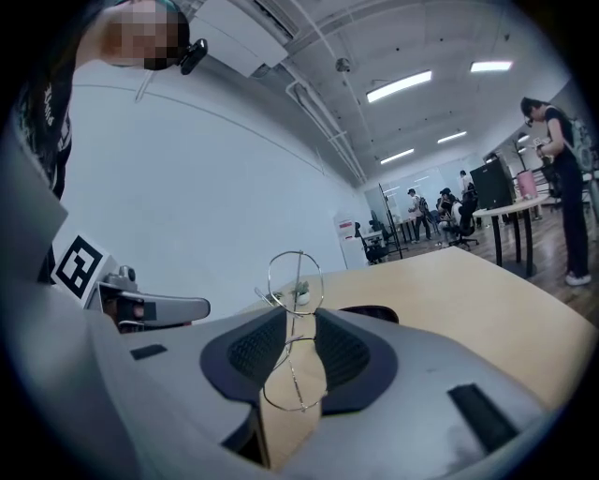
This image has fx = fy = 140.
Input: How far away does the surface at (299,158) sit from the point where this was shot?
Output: 180.8 centimeters
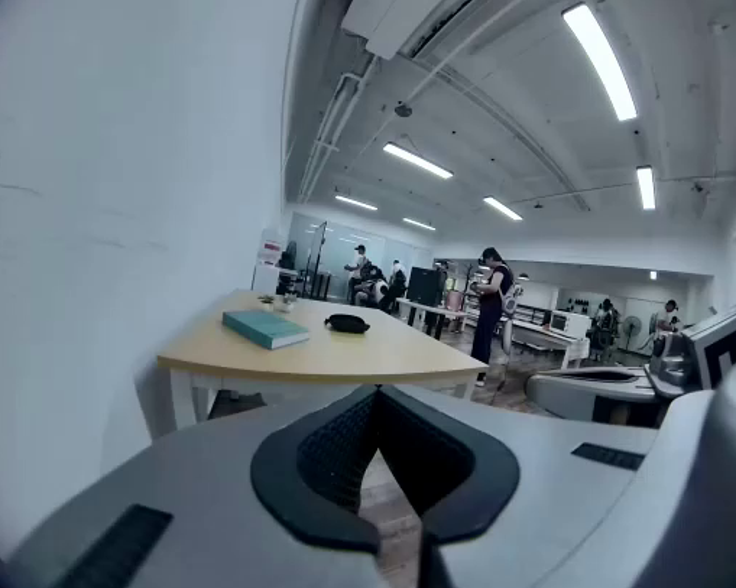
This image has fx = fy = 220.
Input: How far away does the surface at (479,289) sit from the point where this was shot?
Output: 230.4 centimeters
